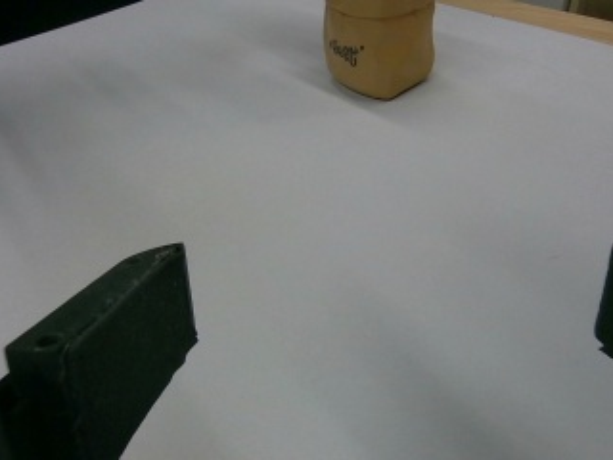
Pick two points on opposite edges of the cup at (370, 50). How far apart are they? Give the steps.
Physical size ≈ 7.9 cm
Edge pixels: (324, 50), (433, 50)
Size in the image = 433 - 324 = 109 px
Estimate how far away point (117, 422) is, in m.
0.07
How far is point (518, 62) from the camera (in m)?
0.32
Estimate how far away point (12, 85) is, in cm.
39.1
